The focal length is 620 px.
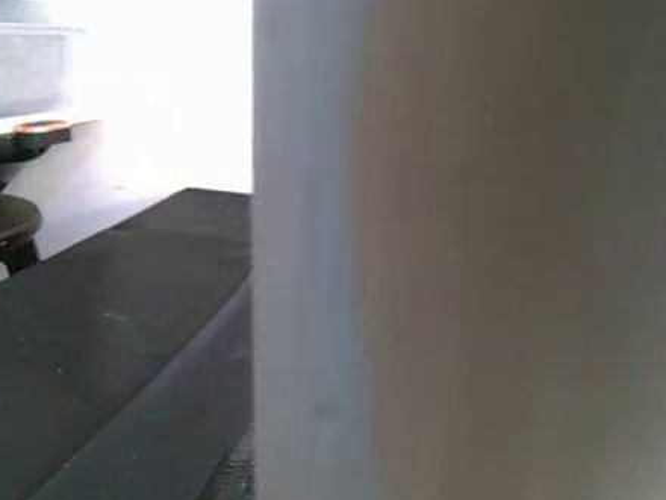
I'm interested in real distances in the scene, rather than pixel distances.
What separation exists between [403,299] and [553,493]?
0.03 meters

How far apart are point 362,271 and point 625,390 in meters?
0.03

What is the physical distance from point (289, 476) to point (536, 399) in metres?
0.03

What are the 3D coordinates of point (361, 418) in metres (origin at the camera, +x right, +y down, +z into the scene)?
(0.003, 0.017, 0.060)

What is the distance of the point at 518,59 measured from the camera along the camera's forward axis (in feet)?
0.17

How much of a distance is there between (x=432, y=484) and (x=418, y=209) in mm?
28

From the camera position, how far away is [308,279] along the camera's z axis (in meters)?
0.06

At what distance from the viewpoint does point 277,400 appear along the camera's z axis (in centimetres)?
6.2

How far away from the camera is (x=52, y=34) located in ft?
2.22

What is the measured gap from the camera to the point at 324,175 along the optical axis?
5.5 centimetres

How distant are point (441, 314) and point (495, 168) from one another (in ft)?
0.05

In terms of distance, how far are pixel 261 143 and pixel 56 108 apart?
733mm

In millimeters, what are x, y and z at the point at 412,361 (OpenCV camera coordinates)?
(8, 11, 58)

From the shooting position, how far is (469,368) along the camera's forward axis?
0.06 metres

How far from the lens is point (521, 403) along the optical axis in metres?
0.06

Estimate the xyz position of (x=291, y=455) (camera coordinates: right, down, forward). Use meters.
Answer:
(-0.004, 0.021, 0.063)

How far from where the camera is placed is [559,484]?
0.196 feet

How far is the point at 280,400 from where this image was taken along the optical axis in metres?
0.06
